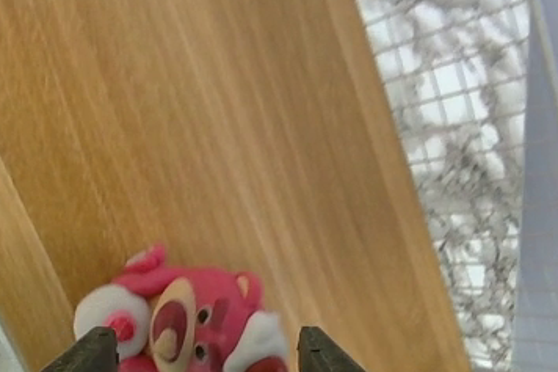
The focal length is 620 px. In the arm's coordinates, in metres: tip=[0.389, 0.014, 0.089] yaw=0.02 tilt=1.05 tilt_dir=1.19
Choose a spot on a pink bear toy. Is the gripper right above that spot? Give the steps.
Pink bear toy: at (188, 338)
Going straight down, the gripper lands at: (175, 340)
Error right in the image ≈ 0.003 m
Error up in the image ≈ 0.000 m
Image right, in the arm's axes = (cos(yaw), sin(yaw)) = (cos(0.02), sin(0.02)) = (1.000, 0.020)
Image up, in the arm's axes = (-sin(yaw), cos(yaw)) = (-0.020, 1.000)
Move = error right × image right + error up × image up = 0.003 × (1.000, 0.020) + 0.000 × (-0.020, 1.000) = (0.003, 0.000) m
Goal = tip + move = (0.389, 0.014) + (0.003, 0.000) = (0.392, 0.014) m
Length of the move = √(0.003² + 0.000²) = 0.003 m
Lined up (within 0.02 m)? 0.003 < 0.02, so yes
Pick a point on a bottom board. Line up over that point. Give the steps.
Bottom board: at (119, 71)
Going straight down, the gripper lands at: (175, 340)
Error right in the image ≈ 0.003 m
Error up in the image ≈ 0.085 m
Image right, in the arm's axes = (cos(yaw), sin(yaw)) = (cos(0.02), sin(0.02)) = (1.000, 0.020)
Image up, in the arm's axes = (-sin(yaw), cos(yaw)) = (-0.020, 1.000)
Move = error right × image right + error up × image up = 0.003 × (1.000, 0.020) + 0.085 × (-0.020, 1.000) = (0.001, 0.085) m
Goal = tip + move = (0.389, 0.014) + (0.001, 0.085) = (0.390, 0.099) m
Length of the move = √(0.001² + 0.085²) = 0.085 m
Lined up before the move (within 0.02 m)? 0.085 ≥ 0.02, so no
